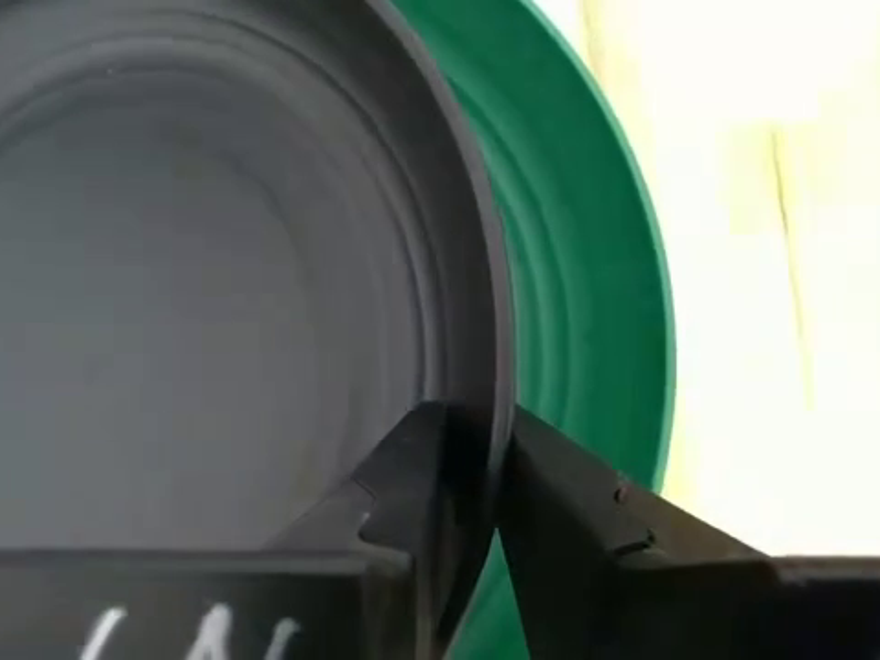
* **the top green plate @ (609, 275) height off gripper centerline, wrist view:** 19 millimetres up
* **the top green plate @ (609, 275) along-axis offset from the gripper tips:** 46 millimetres
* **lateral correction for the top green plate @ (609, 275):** right
